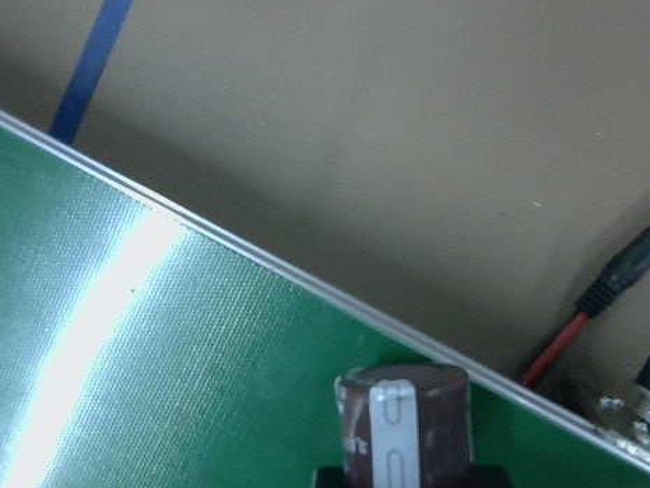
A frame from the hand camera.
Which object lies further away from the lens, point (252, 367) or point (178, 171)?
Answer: point (178, 171)
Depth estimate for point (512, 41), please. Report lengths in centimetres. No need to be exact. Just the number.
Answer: 22
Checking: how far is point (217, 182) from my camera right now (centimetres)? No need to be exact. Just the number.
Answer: 24
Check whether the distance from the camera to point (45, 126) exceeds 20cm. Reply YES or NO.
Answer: YES.
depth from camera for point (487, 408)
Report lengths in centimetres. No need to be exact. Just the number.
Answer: 16
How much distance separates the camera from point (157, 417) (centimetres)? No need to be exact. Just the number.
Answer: 18
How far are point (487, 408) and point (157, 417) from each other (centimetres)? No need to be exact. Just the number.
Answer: 9
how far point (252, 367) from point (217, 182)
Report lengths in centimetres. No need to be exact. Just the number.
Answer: 9
